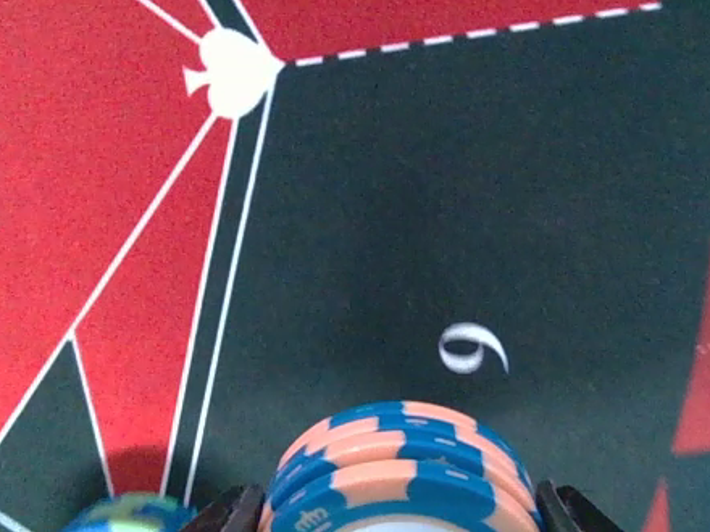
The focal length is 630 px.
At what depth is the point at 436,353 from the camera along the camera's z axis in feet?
0.393

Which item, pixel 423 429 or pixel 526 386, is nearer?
pixel 423 429

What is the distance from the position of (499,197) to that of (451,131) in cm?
1.5

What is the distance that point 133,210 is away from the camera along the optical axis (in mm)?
121

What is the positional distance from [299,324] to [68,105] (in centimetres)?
5.9

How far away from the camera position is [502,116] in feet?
0.373

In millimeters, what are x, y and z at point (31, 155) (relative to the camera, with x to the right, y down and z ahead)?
(-60, -21, 121)

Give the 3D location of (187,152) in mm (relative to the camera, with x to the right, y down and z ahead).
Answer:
(-31, -21, 119)

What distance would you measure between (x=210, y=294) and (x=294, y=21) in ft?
0.171

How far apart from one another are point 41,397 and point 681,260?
0.127 metres

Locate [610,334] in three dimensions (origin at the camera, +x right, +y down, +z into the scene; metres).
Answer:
(0.049, 0.013, 0.117)

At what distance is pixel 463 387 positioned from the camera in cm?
12.0

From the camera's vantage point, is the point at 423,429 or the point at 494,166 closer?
the point at 423,429

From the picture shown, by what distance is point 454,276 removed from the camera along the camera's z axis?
0.118 meters

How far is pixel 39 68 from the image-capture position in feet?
0.390

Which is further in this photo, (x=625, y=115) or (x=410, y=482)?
(x=625, y=115)

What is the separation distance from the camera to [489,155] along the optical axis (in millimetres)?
115

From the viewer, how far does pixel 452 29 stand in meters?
0.112

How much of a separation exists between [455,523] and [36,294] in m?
0.094

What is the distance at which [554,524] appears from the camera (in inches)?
2.87

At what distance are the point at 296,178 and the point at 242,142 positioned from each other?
12 millimetres
